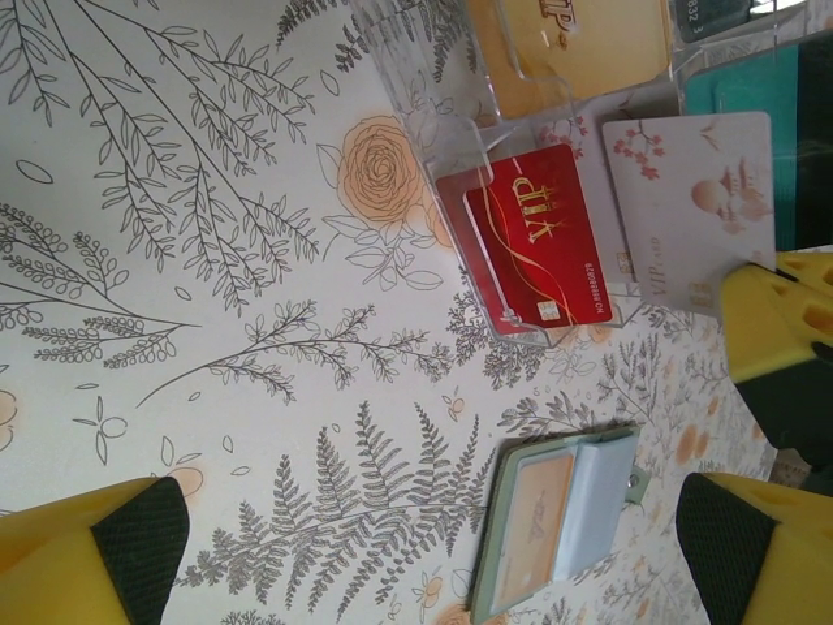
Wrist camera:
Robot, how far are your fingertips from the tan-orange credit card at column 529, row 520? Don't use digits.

nine inches

